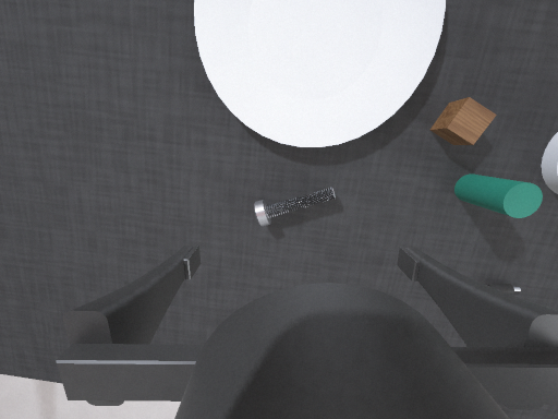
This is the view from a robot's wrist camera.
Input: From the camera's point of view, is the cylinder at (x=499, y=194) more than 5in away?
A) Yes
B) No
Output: A) Yes
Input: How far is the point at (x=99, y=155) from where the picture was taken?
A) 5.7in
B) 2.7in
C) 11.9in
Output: C) 11.9in
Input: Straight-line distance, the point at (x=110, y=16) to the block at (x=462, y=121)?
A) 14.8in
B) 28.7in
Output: A) 14.8in
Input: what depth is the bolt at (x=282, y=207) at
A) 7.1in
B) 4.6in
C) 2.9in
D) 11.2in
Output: D) 11.2in
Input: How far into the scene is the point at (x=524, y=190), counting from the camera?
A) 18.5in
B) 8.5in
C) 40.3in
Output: B) 8.5in
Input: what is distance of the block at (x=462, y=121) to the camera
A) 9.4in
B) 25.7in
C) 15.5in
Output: A) 9.4in
